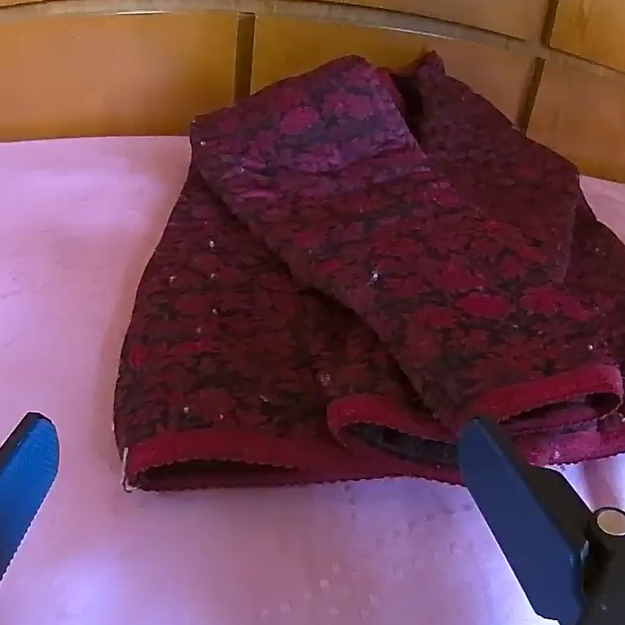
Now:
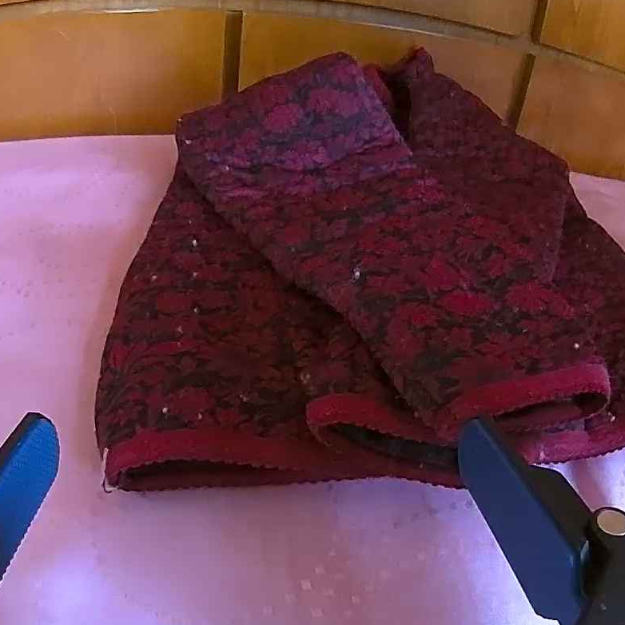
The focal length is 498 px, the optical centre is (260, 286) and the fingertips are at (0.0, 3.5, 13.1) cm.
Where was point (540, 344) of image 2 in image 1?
[555, 345]
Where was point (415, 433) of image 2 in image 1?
[433, 434]
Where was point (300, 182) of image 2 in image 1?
[316, 184]
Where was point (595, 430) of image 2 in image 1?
[606, 431]
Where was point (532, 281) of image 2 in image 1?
[546, 284]
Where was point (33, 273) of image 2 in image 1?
[49, 274]
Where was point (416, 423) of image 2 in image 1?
[434, 424]
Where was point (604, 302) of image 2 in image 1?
[614, 305]
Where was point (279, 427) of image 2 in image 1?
[298, 428]
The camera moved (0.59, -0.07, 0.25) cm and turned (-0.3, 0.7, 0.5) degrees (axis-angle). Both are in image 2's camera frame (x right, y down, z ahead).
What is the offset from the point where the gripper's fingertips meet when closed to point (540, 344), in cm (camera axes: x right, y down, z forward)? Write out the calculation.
Match in image 1: (555, 345)
Lens distortion: too large to triangulate
Depth ≈ 18.0 cm
Right of the camera ≈ 11.5 cm
Down from the camera ≈ 2.4 cm
From the fingertips = (right, down, depth) - fingertips = (11.5, 2.4, 18.0) - (0.0, 3.5, 13.1) = (11.5, -1.1, 4.9) cm
Would closing now pinch that exact spot? no
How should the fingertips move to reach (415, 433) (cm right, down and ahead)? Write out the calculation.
Match in image 1: (433, 434)
Lens distortion: too large to triangulate
Depth ≈ 17.7 cm
Right of the camera ≈ 5.9 cm
Down from the camera ≈ 5.6 cm
From the fingertips = (right, down, depth) - fingertips = (5.9, 5.6, 17.7) - (0.0, 3.5, 13.1) = (5.9, 2.1, 4.6) cm
Would closing now pinch that exact spot? no
